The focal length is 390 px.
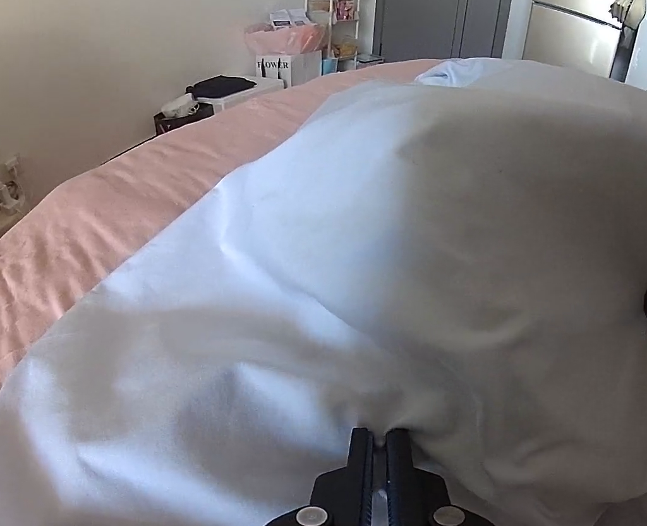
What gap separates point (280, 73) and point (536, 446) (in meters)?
2.01

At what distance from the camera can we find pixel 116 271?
173 millimetres

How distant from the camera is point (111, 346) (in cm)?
13.8

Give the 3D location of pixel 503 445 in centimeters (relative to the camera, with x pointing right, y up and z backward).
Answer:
(5.0, -5.0, -9.2)

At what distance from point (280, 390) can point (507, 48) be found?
2527 millimetres

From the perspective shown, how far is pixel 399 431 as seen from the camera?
0.331 feet

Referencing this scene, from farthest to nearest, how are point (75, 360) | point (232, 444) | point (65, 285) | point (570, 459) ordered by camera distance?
point (65, 285)
point (75, 360)
point (232, 444)
point (570, 459)

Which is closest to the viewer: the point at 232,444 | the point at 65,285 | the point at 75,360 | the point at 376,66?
the point at 232,444

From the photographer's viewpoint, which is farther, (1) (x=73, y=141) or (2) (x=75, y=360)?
(1) (x=73, y=141)

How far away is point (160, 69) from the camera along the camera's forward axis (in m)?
1.47

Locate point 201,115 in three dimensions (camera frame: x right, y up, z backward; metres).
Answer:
(-0.519, 0.633, -1.506)

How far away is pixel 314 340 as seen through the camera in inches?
4.94

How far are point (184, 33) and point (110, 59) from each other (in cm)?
36.6

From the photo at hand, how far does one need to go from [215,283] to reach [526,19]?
6.776ft

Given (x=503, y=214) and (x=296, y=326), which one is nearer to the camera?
(x=503, y=214)

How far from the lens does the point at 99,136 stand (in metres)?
1.37

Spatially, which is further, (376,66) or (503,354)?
(376,66)

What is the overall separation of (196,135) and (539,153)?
1.344 feet

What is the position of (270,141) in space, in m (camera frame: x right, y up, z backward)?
(-0.058, 0.131, -0.400)

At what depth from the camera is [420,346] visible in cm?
9.9

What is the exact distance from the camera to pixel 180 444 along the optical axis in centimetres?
10.4

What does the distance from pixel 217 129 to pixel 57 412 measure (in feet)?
1.29

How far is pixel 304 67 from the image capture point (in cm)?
181.7
